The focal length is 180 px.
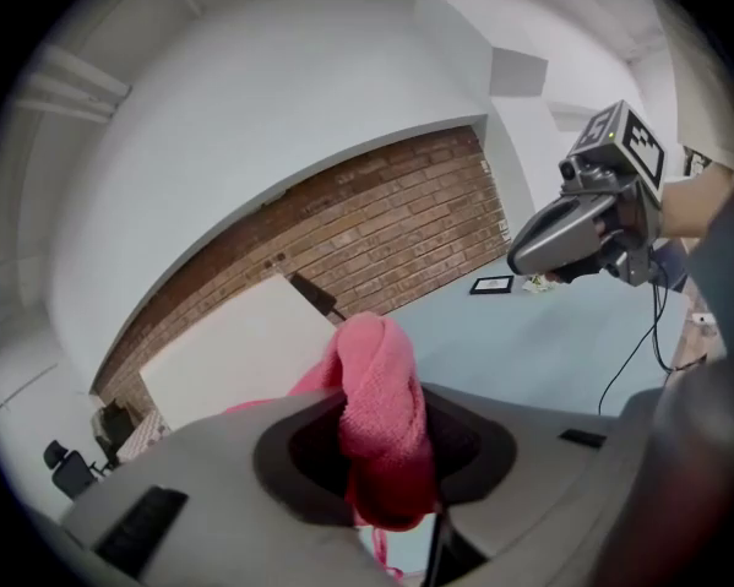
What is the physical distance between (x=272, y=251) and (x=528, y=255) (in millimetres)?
819

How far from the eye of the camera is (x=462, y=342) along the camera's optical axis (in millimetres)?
447

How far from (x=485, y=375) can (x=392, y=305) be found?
53.1cm

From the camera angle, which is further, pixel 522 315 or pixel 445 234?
pixel 445 234

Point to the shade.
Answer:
[235,346]

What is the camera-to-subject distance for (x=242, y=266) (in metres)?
0.730

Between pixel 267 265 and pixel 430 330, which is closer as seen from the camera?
pixel 430 330

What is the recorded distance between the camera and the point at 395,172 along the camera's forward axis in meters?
0.673

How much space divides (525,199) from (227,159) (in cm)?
118.7

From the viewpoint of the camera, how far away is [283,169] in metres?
0.530

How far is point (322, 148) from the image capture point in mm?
522

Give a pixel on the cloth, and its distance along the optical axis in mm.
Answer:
(382, 407), 82 mm

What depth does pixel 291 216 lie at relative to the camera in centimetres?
69.4

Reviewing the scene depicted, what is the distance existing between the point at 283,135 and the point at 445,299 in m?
0.857

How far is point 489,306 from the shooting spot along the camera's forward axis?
1.700 feet

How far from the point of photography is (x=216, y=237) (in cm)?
68.2

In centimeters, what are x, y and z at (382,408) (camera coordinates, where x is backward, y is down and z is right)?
(-8.2, 5.7, 0.7)

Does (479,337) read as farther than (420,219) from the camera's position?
No

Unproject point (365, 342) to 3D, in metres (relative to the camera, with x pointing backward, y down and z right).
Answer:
(-0.098, 0.027, -0.001)
